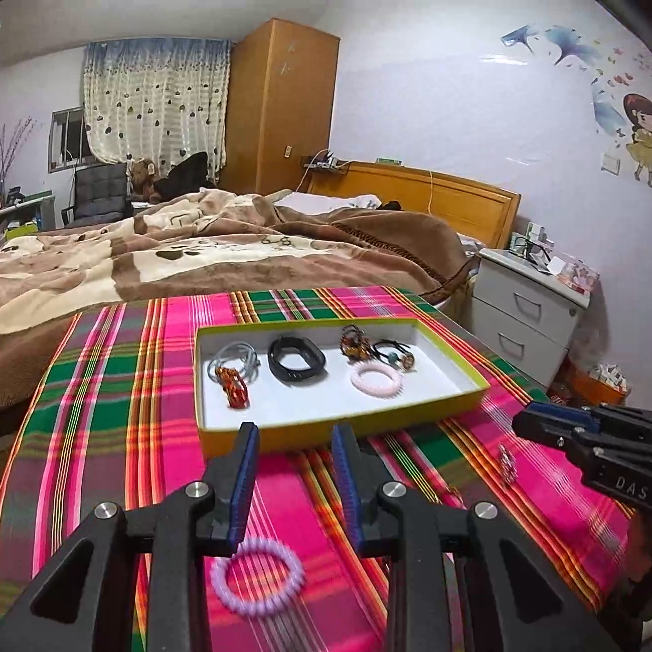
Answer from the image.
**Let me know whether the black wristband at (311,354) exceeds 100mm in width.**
no

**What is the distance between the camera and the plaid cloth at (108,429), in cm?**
22.2cm

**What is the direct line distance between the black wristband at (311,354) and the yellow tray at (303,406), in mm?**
71mm

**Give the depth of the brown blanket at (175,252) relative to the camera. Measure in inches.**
31.5in

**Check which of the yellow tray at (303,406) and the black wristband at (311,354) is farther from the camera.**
the black wristband

